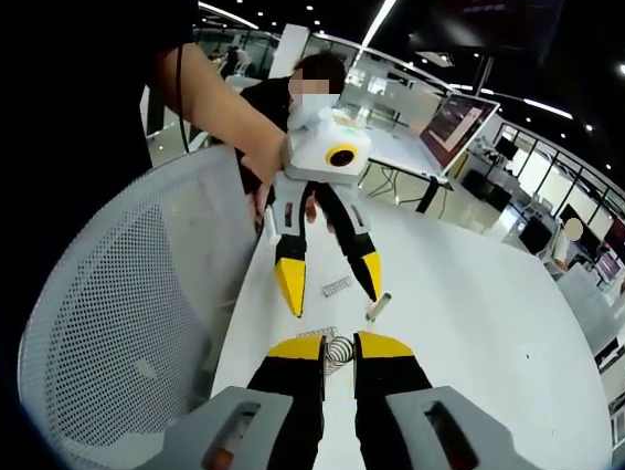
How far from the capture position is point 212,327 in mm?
263

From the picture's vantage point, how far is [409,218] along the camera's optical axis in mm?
617

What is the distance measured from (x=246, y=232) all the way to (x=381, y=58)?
576.4 centimetres

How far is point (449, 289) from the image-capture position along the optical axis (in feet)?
1.390

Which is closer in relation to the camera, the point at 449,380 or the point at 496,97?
the point at 449,380

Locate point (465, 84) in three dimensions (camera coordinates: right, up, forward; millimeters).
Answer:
(3558, 3627, 3828)

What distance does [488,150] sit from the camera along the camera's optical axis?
13.032 ft

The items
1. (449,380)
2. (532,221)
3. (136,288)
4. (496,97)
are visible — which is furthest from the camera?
(496,97)

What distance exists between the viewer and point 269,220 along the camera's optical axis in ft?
0.662

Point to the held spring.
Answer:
(339, 347)

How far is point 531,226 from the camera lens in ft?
9.695

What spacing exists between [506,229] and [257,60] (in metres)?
6.456

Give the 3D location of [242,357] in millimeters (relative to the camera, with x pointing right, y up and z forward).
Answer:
(-84, -141, 237)

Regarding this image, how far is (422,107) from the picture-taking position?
4.339 metres

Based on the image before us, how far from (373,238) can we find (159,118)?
335.3 centimetres

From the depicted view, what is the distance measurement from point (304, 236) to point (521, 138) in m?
6.614

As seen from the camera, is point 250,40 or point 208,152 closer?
point 208,152

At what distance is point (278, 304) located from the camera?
12.19 inches
